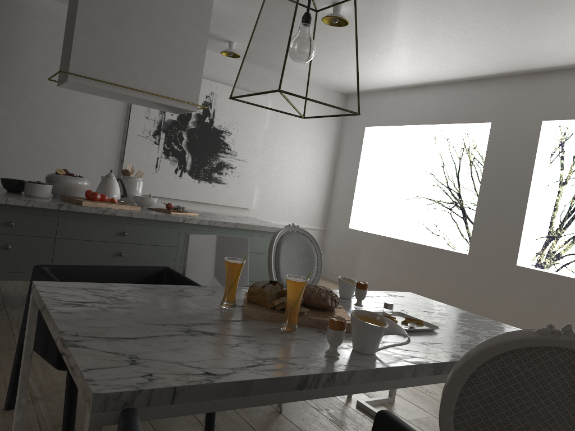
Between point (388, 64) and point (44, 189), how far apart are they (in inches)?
129

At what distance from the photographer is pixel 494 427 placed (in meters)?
1.01

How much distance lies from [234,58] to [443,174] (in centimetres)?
266

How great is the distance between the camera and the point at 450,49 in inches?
162

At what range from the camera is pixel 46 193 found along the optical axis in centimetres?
308

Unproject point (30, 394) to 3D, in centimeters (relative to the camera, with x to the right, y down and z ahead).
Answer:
(-107, 74, 206)

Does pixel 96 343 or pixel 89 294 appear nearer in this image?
pixel 96 343

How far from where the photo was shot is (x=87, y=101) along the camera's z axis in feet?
15.6

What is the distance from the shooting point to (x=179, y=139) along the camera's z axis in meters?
5.26

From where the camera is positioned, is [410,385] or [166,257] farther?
[166,257]

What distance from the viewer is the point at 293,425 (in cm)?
216

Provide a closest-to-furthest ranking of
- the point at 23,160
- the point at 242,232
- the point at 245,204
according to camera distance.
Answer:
the point at 242,232, the point at 23,160, the point at 245,204

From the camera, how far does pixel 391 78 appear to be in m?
5.32

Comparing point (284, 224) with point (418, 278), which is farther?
point (284, 224)

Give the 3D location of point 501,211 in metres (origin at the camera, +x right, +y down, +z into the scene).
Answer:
(1.93, -0.04, 4.48)

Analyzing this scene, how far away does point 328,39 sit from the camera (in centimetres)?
433

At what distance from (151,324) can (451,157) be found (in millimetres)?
4769

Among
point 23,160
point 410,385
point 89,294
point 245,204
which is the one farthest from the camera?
point 245,204

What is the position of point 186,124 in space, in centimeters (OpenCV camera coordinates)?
(-107, -97, 528)

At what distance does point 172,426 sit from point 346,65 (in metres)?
4.03

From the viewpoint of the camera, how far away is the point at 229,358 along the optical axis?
118 centimetres

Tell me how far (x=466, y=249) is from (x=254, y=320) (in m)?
4.15

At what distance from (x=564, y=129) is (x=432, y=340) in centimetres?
368
